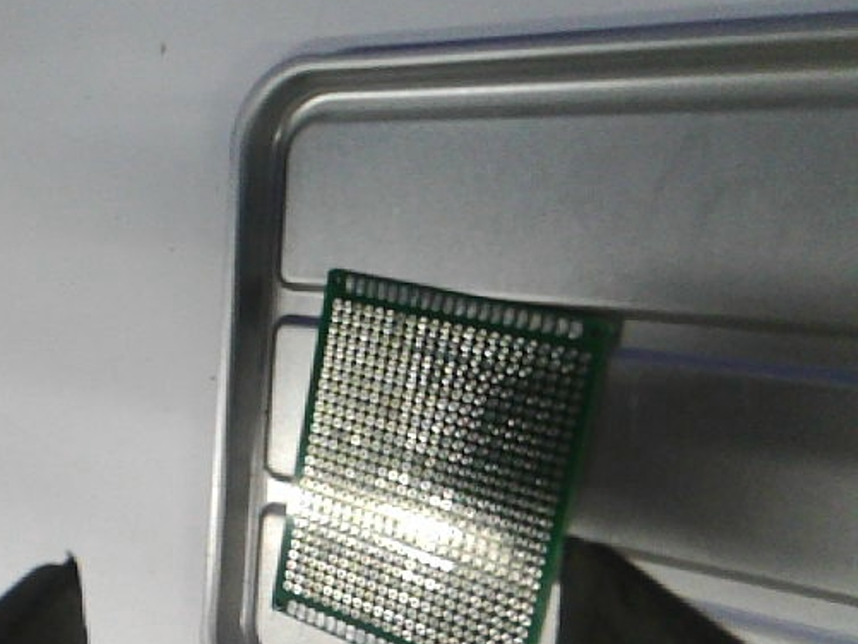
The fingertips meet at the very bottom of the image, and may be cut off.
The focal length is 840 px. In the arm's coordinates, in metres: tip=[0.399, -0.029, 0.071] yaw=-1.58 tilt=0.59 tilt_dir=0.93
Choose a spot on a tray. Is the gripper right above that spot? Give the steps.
Tray: pixel (655, 175)
Where the gripper would land: (469, 534)
Error right in the picture ≈ 0.035 m
Error up in the picture ≈ 0.067 m
Picture right, in the arm's axes = (cos(yaw), sin(yaw)) = (cos(-1.58), sin(-1.58)) = (-0.009, -1.000)
Picture up, in the arm's axes = (-sin(yaw), cos(yaw)) = (1.000, -0.009)
Move = error right × picture right + error up × picture up = 0.035 × (-0.009, -1.000) + 0.067 × (1.000, -0.009) = (0.067, -0.036) m
New position = tip + move = (0.399, -0.029) + (0.067, -0.036) = (0.466, -0.065) m
Length of the move = √(0.067² + (-0.036)²) = 0.076 m
Lined up (within 0.02 m)? 0.076 ≥ 0.02, so no
